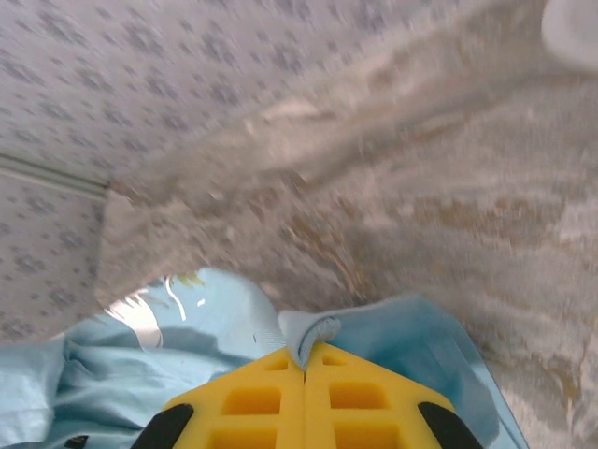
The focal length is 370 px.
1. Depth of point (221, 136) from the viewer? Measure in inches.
That's 22.3 inches.
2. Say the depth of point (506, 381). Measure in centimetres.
28.4 centimetres from the camera.
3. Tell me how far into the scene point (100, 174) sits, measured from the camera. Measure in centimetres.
76.1 centimetres, roughly.
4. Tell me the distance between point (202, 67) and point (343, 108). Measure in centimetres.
Just about 19.6 centimetres.
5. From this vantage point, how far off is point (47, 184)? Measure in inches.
Somewhere near 28.3 inches.
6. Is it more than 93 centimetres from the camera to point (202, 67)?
nope
